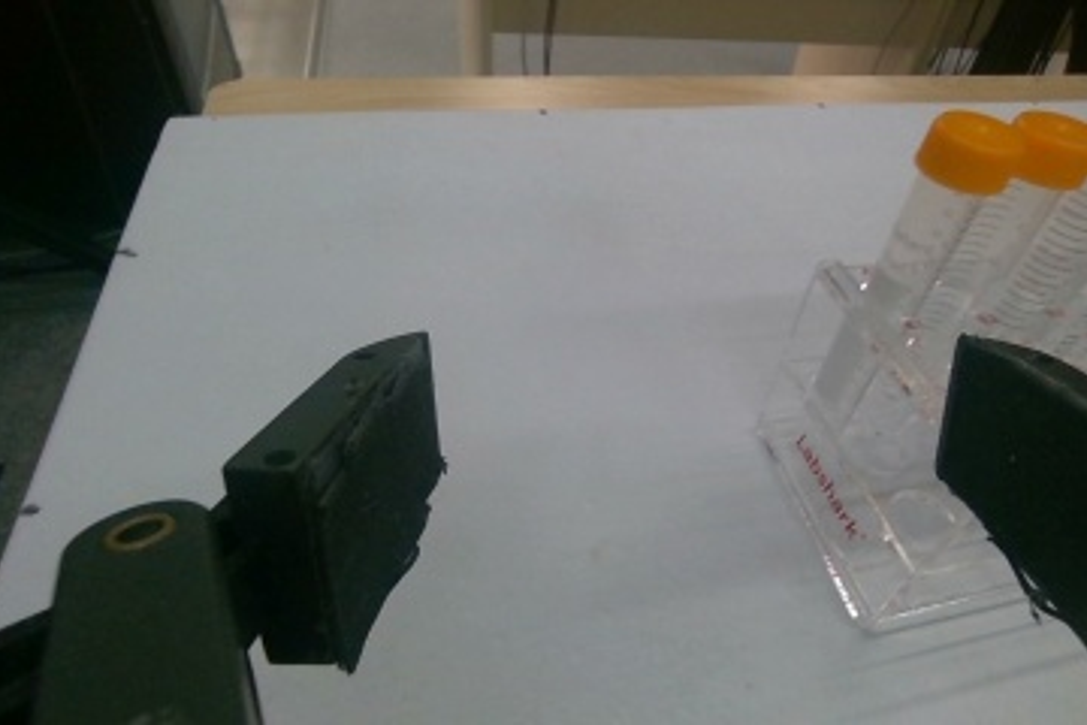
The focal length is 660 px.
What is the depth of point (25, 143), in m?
1.054
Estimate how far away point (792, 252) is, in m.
0.325
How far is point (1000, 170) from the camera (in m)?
0.144
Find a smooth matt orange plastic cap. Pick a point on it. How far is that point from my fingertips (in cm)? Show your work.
Where the fingertips would meet: pixel (679, 374), depth ≈ 11.2 cm
Smooth matt orange plastic cap: pixel (970, 149), depth ≈ 14.3 cm
Ahead = object depth - fingertip depth = 14.3 - 11.2 = 3.1 cm
Right of the fingertips ≈ 6.7 cm
Down from the fingertips ≈ -4.9 cm
Total distance = √(ahead² + right² + down²) = √(3.1² + 6.7² + (-4.9)²) = 8.9 cm
